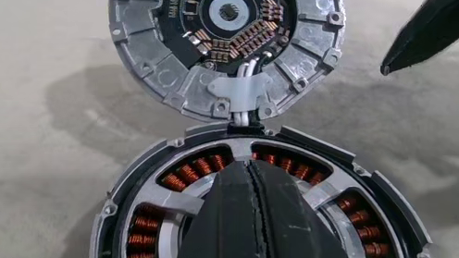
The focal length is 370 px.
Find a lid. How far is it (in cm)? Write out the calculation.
Position in the image: (228, 7)
Edges: (110, 21), (344, 21)
Apparent size = 344 - 110 = 234 px
Real size: about 8.9 cm
Distance from the camera = focal length * real size / apparent size = 370 * 8.9 / 234 = 14.1 cm
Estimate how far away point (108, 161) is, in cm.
14.8
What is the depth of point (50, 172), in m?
0.141
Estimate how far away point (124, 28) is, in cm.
13.7
